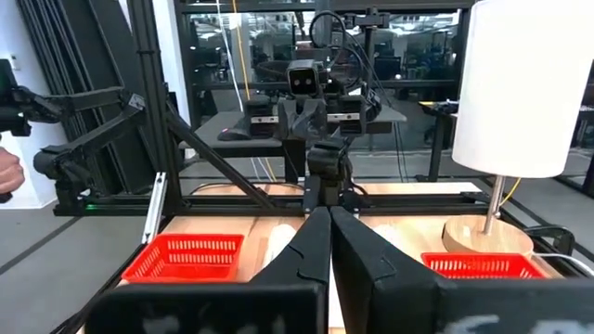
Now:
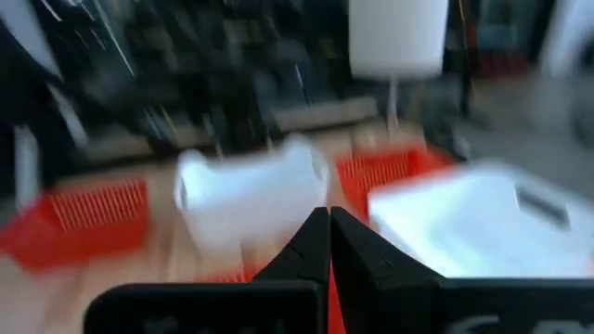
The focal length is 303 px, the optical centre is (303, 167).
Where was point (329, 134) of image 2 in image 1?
[419, 216]
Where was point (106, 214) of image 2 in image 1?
[204, 262]
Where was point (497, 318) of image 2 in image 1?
on the gripper
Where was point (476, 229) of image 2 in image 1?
out of view
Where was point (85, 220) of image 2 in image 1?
[188, 263]
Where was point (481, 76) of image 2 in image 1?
out of view
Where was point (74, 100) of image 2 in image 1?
[200, 155]
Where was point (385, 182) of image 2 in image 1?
hidden
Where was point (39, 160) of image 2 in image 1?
[165, 199]
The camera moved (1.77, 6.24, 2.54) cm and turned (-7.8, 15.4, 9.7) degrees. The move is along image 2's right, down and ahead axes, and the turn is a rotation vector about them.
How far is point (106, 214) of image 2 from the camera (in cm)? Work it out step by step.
Match in image 1: (204, 262)
Lens distortion: small
Corrected for the turn = (204, 262) rotated by (7.8, -15.4, -9.7) degrees = (126, 251)
Disparity in y = 251 - 214 = 37 px
Pixels from centre = 251 - 167 = 84 px
Depth = (focal length * move down - pixels from centre * move ahead) / disparity = (303 * 6.24 - 84 * 2.54) / 37 = (1890.72 - 213.36) / 37 = 1677.36 / 37 = 45.3 cm
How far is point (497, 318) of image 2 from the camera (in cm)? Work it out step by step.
Match in image 1: it moves with the camera, so can't triangulate
Depth: about 3.6 cm
